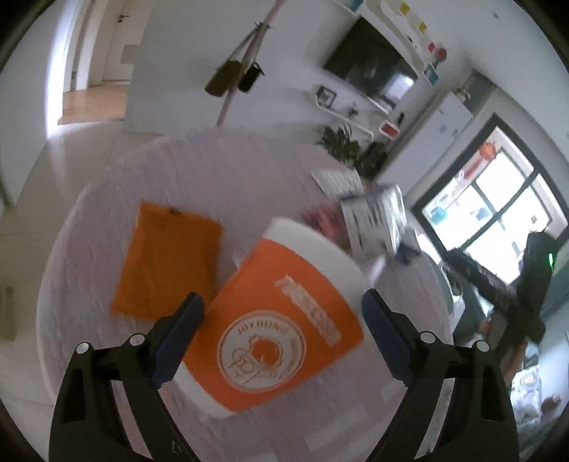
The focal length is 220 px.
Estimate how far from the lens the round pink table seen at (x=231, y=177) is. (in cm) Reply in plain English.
From the lens, the round pink table seen at (x=231, y=177) is about 26.0 cm away.
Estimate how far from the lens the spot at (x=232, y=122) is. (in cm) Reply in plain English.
From the lens, the spot at (x=232, y=122) is about 156.0 cm away.
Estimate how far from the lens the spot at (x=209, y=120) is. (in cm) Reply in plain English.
From the lens, the spot at (x=209, y=120) is about 145.1 cm away.
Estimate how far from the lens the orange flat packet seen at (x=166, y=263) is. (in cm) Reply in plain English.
From the lens, the orange flat packet seen at (x=166, y=263) is about 15.4 cm away.
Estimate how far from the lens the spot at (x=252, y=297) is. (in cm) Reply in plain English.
From the lens, the spot at (x=252, y=297) is about 10.5 cm away.
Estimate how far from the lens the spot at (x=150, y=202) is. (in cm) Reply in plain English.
From the lens, the spot at (x=150, y=202) is about 18.0 cm away.
